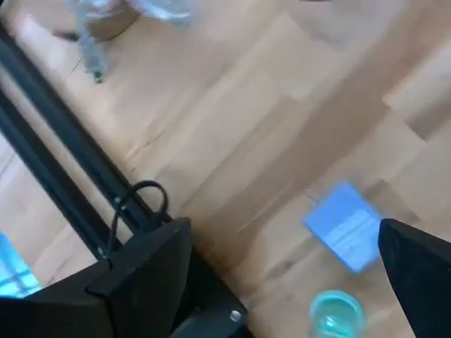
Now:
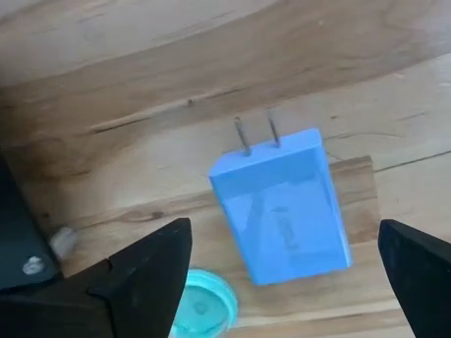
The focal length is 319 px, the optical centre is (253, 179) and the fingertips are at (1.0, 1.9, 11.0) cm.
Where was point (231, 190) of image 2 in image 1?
[317, 224]
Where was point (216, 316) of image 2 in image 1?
[350, 318]
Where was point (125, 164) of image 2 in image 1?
[258, 246]
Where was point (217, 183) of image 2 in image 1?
[311, 225]
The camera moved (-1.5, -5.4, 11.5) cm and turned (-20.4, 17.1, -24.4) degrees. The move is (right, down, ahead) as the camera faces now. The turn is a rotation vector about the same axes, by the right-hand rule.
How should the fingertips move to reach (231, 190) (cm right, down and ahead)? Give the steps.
In image 1: (317, 224)
Lens distortion: small
Without the rotation = (317, 224) rotated by (20.4, -17.1, 24.4) degrees = (223, 114)
Parallax in y = 114 - 190 = -76 px
Pixels from centre = 114 - 179 = -65 px
Depth = (focal length · move down - pixels from centre · move ahead) / parallax = (319 · (-5.4) - (-65) · 11.5) / (-76) = (-1722.6 - (-747.5)) / (-76) = -975.1 / (-76) = 12.8 cm
Right of the camera = (x - centre x) · depth / focal length = (231 - 253) · 12.8 / 319 = -0.9 cm
Down from the camera = (y - centre y) · depth / focal length = (190 - 179) · 12.8 / 319 = 0.4 cm
Offset = (right, down, depth) - fingertips = (-0.9, 0.4, 12.8) - (1.0, 1.9, 11.0) = (-1.9, -1.5, 1.8) cm
Between the fingers? no
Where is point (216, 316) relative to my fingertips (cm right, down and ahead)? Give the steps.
In image 1: (350, 318)
Lens distortion: small
Without the rotation = (350, 318) rotated by (20.4, -17.1, 24.4) degrees = (214, 202)
Parallax in y = 202 - 316 = -114 px
Pixels from centre = 202 - 179 = 23 px
Depth = (focal length · move down - pixels from centre · move ahead) / parallax = (319 · (-5.4) - 23 · 11.5) / (-114) = (-1722.6 - 264.5) / (-114) = -1987.1 / (-114) = 17.4 cm
Right of the camera = (x - centre x) · depth / focal length = (216 - 253) · 17.4 / 319 = -2.0 cm
Down from the camera = (y - centre y) · depth / focal length = (316 - 179) · 17.4 / 319 = 7.5 cm
Offset = (right, down, depth) - fingertips = (-2.0, 7.5, 17.4) - (1.0, 1.9, 11.0) = (-3.0, 5.6, 6.4) cm
Between the fingers? no
